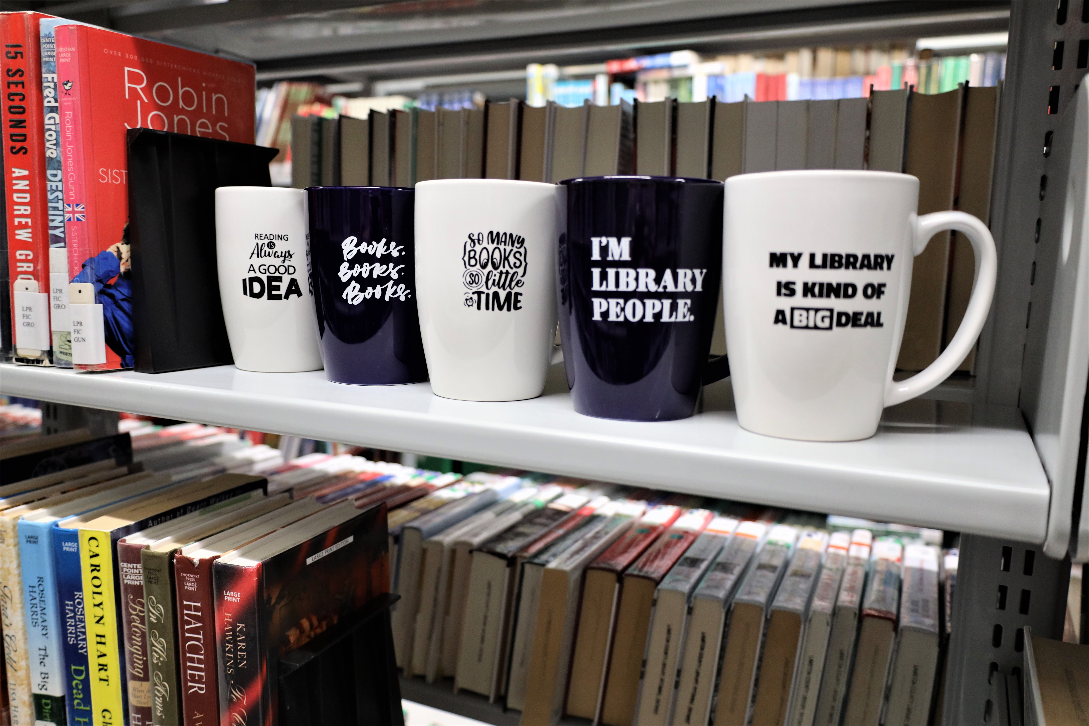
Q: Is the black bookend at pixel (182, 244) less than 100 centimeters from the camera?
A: Yes
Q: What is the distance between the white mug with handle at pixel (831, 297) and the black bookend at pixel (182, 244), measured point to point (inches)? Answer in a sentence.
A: The distance from the white mug with handle at pixel (831, 297) to the black bookend at pixel (182, 244) is 15.9 inches.
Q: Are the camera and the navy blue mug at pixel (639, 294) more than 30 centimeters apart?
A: Yes
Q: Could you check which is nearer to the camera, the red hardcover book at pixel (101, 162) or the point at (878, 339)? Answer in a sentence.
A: Looking at the red hardcover book at pixel (101, 162) and the point at (878, 339), what sits nearer the lens is the point at (878, 339).
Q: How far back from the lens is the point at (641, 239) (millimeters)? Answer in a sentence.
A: The camera is separated from the point at (641, 239) by 474 millimeters.
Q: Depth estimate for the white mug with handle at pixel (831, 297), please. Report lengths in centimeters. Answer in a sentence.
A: Looking through the camera, the white mug with handle at pixel (831, 297) is about 44.5 centimeters away.
